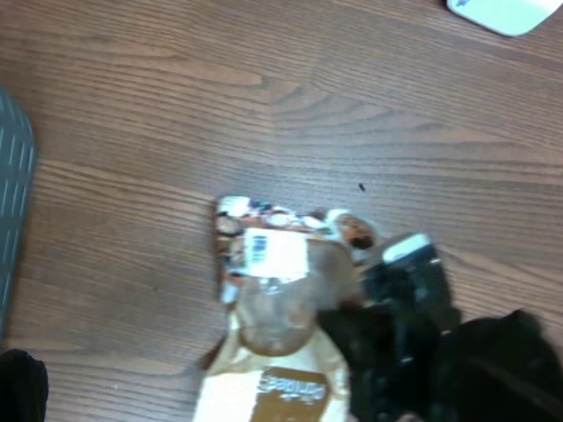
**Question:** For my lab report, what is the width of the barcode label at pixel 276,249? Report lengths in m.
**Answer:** 0.057 metres

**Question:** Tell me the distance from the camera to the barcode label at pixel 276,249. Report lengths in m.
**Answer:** 0.398 metres

